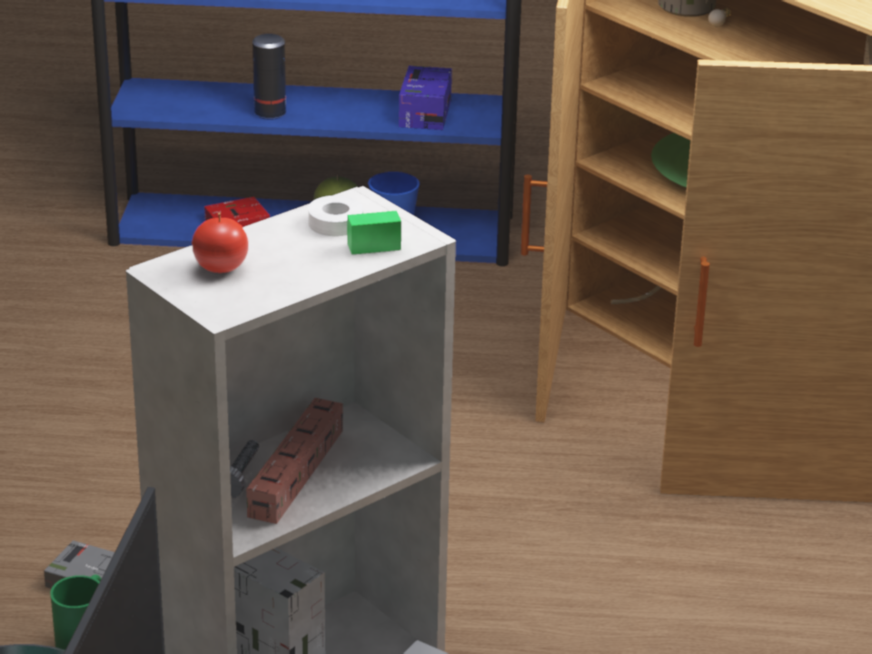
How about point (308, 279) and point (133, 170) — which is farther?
point (133, 170)

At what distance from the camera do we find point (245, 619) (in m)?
2.546

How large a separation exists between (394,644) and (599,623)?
0.272m

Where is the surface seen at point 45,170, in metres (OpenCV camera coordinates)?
(-0.707, -0.284, 3.814)

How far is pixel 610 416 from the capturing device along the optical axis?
314.9 centimetres

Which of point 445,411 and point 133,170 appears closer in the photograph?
point 445,411

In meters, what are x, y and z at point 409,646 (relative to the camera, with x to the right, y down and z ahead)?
(-0.034, 0.404, 2.661)

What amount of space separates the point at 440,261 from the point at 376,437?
0.921 feet

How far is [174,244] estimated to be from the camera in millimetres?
3574

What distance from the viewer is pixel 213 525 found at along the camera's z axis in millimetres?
2313

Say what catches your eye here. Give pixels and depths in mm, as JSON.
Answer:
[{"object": "box", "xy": [294, 460], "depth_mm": 2421}]

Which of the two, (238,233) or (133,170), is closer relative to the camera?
(238,233)

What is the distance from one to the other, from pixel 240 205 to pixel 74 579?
1122mm

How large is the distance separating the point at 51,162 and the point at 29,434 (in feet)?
2.944

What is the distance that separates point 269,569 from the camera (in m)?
2.521

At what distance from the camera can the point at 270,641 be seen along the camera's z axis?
2.533m

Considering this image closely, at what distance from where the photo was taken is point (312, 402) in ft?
8.290

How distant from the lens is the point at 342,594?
2.743 meters
